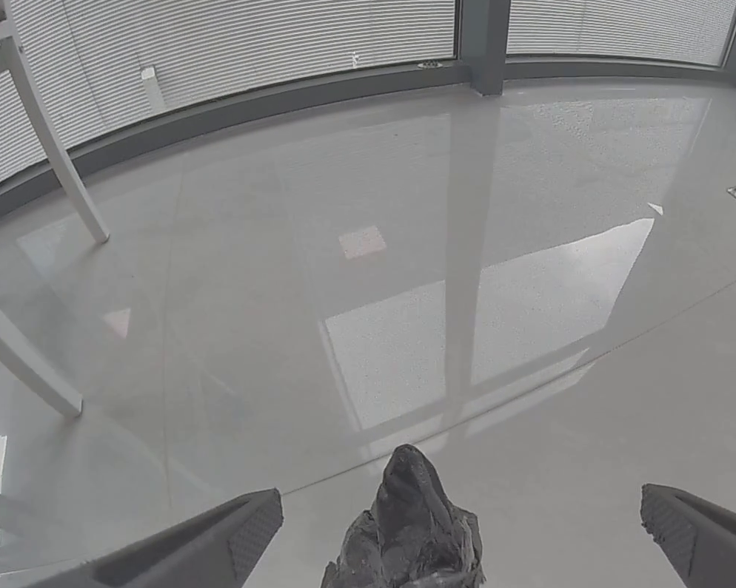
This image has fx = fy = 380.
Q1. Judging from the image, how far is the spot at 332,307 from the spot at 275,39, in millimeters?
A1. Roughly 801 mm.

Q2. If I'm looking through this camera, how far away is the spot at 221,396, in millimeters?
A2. It's roughly 416 mm from the lens.

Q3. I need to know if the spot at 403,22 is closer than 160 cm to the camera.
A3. Yep

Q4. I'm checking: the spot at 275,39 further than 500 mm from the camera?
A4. Yep

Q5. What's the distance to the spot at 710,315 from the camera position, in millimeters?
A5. The depth is 381 mm.

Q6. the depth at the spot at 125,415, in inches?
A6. Depth: 16.3 in.

